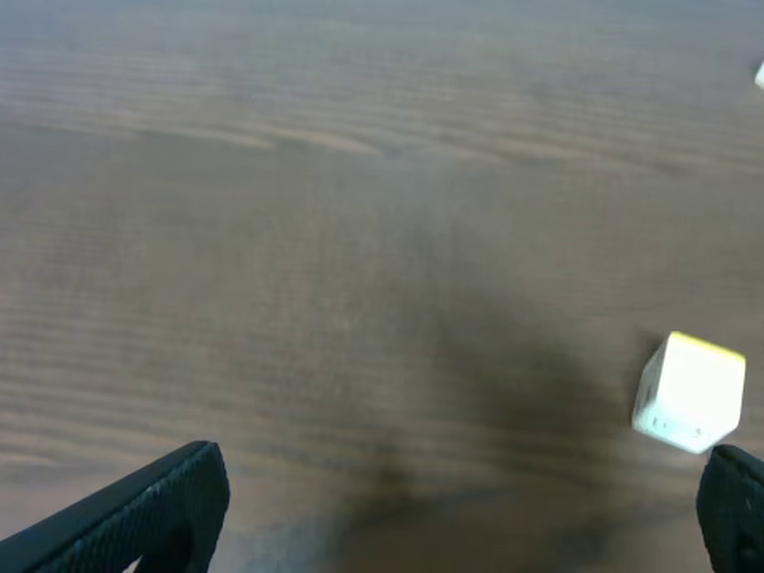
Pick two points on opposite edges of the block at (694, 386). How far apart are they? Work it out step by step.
Physical size: about 4.1 cm
Edge pixels: (674, 444), (709, 343)
Size in pixels = sqrt((709 - 674)^2 + (444 - 343)^2) = 107 px
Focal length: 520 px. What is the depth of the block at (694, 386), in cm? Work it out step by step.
Distance = focal length * physical size / size in pixels = 520 * 4.1 / 107 = 19.9 cm
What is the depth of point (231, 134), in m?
0.293
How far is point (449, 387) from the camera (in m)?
0.213
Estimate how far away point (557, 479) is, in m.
0.194
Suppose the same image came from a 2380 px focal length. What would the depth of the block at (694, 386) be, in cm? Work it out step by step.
Distance = focal length * physical size / size in pixels = 2380 * 4.1 / 107 = 91.2 cm
